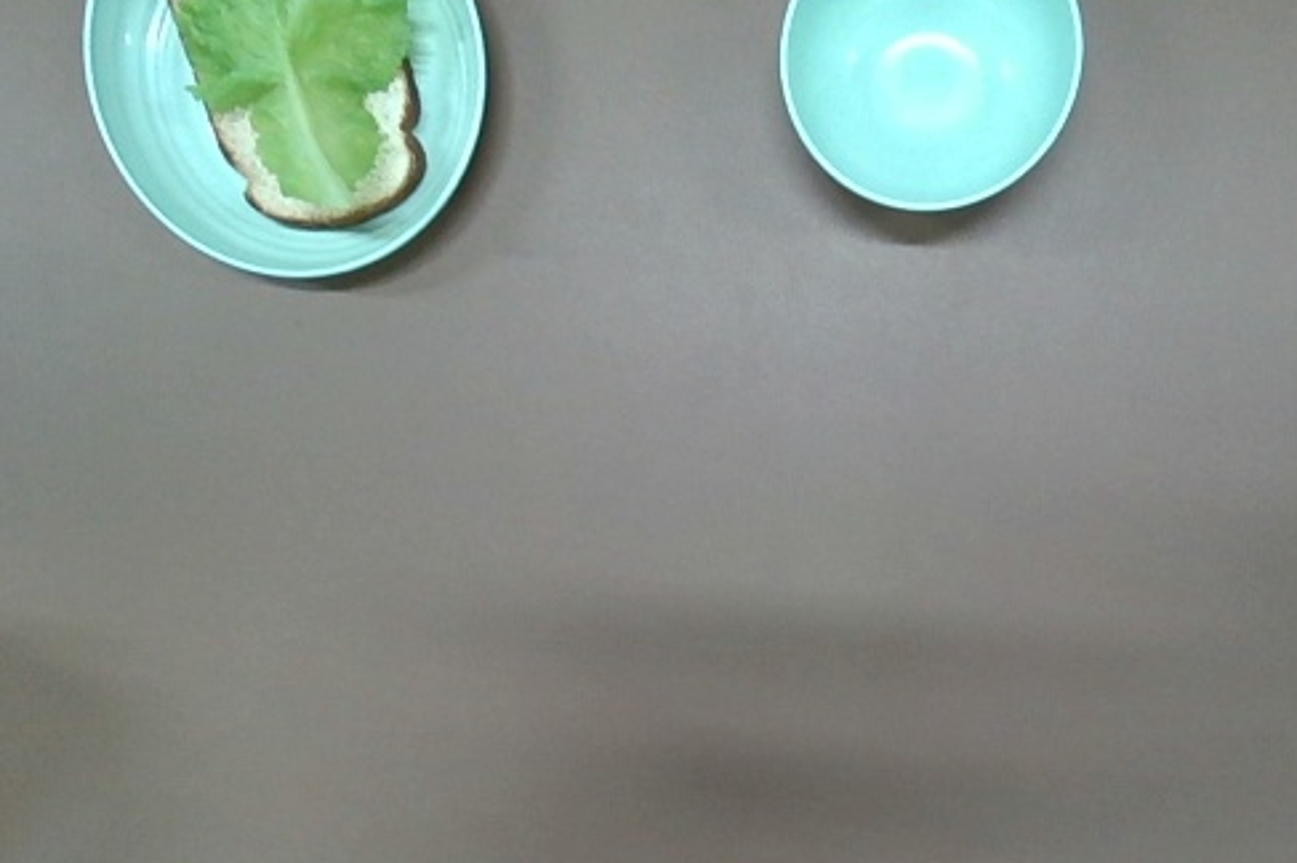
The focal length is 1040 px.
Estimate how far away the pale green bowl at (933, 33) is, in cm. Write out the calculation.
Real size ≈ 13.5 cm
Edge pixels: (781, 65), (1079, 65)
Apparent size = 1079 − 781 = 298 px
Depth = focal length × real size / apparent size = 1040 × 13.5 / 298 = 47.1 cm
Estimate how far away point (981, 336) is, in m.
0.529
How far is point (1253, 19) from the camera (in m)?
0.499
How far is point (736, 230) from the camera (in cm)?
52.6
